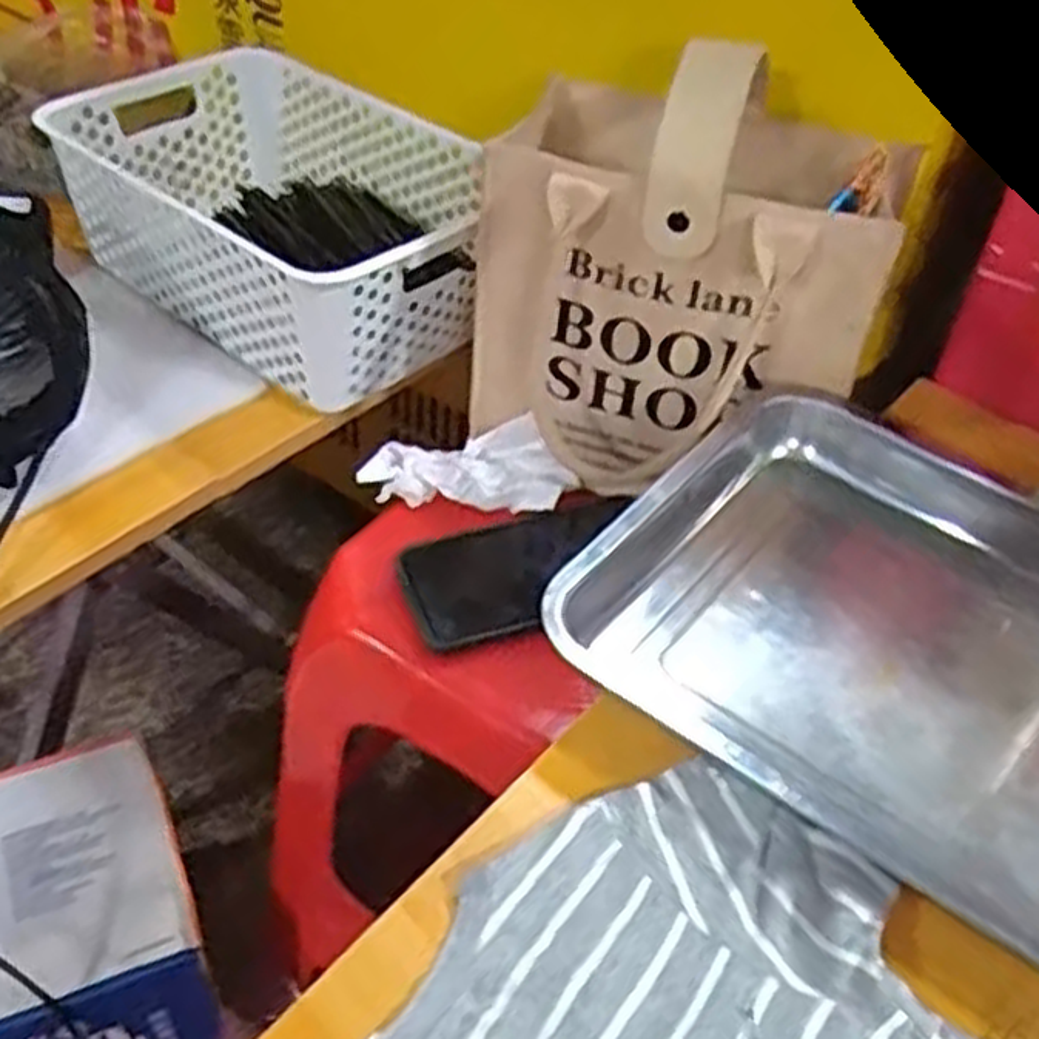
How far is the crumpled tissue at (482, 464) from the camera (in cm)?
70.2
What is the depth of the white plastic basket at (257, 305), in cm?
77.7
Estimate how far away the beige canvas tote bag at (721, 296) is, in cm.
65.2
